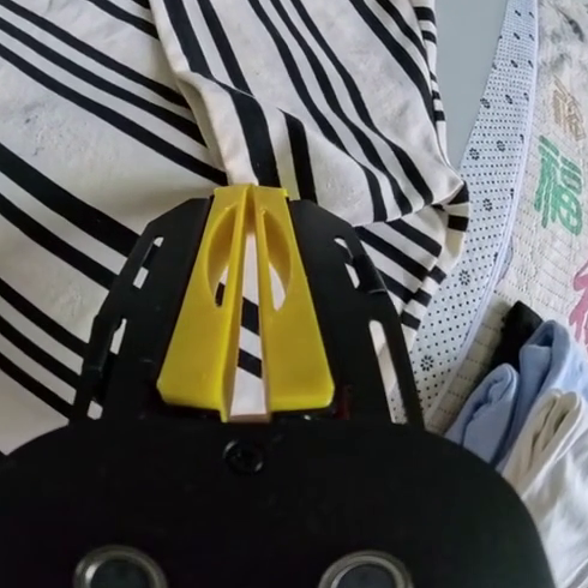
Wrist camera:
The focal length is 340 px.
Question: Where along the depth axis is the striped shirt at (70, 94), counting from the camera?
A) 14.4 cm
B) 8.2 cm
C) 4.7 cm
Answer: A)

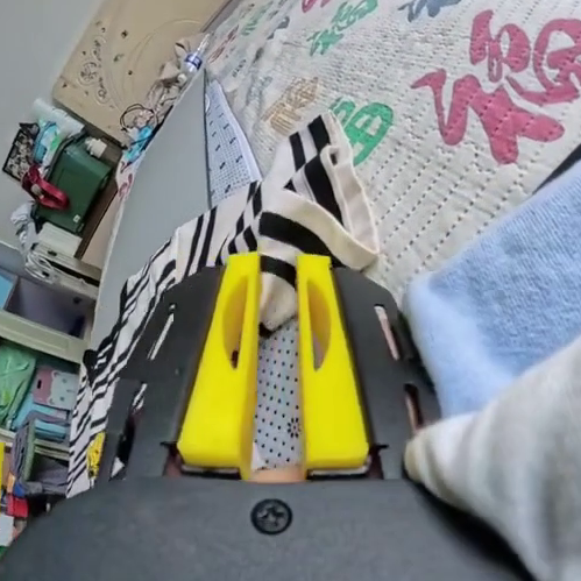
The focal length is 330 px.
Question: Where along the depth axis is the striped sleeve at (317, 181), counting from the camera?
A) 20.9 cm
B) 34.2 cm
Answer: A)

